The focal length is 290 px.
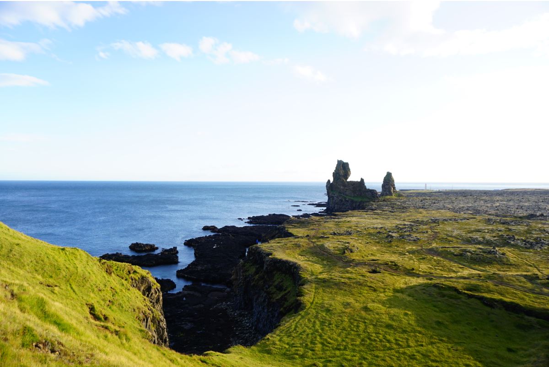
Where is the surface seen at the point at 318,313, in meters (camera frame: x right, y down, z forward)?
(5.41, 16.07, 35.81)

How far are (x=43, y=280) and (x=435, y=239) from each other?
73.2 metres

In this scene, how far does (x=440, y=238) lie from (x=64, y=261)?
74.0 metres

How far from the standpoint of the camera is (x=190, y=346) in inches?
1754

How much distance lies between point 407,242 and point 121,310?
196 feet

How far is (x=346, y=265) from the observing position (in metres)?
52.0

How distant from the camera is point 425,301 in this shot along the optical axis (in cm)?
3631

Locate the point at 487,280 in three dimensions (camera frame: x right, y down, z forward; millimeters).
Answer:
(30258, 13813, 41062)

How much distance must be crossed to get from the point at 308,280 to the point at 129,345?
29.7 m

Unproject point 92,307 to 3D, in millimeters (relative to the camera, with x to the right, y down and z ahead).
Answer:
(-16183, 11054, 25719)

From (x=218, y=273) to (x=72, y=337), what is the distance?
6276 centimetres

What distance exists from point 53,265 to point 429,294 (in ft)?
142

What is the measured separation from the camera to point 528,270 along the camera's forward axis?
152 ft

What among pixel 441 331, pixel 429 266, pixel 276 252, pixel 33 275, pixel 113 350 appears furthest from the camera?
pixel 276 252

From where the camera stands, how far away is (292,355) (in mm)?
28094

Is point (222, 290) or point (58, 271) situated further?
point (222, 290)

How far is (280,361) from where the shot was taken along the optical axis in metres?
27.0

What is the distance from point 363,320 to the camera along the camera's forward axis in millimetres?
33188

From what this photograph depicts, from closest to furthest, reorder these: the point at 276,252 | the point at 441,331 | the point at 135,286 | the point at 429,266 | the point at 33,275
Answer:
the point at 33,275
the point at 441,331
the point at 135,286
the point at 429,266
the point at 276,252

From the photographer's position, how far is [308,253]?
60500 mm

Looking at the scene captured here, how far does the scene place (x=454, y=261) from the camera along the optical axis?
52812 mm

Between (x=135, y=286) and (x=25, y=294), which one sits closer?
(x=25, y=294)

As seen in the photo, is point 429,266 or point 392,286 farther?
point 429,266
